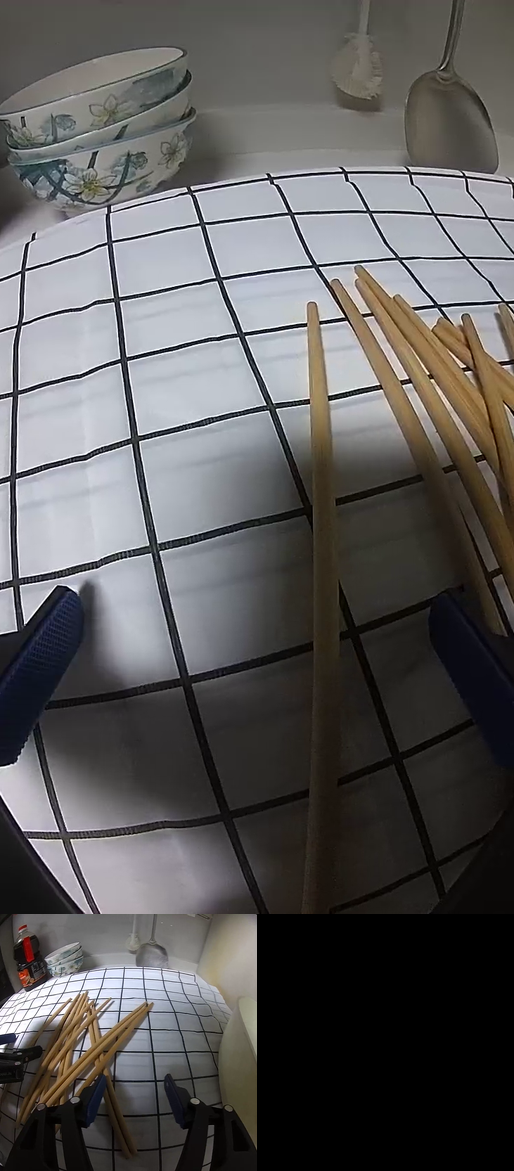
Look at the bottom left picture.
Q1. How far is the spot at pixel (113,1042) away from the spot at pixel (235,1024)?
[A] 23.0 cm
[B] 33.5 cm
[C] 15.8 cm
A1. C

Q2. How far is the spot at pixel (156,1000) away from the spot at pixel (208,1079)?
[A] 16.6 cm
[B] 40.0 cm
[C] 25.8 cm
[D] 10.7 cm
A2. A

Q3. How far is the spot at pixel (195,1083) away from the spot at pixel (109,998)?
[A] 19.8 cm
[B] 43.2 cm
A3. A

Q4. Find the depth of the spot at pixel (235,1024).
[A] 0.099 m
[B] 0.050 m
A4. A

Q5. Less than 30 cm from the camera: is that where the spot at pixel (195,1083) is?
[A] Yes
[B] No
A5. A

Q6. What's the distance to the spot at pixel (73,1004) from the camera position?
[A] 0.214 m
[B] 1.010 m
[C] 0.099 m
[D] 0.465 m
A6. A

